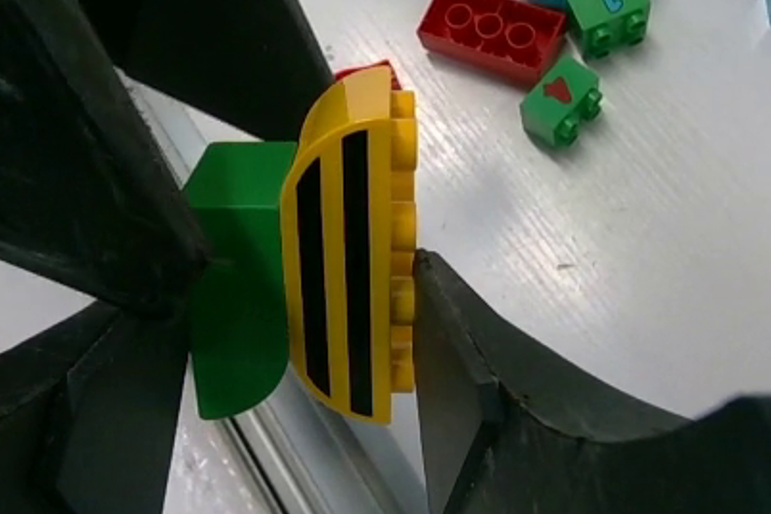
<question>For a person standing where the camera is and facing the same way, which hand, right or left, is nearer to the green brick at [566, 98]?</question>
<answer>Right</answer>
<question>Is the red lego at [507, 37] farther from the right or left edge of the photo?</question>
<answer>Left</answer>
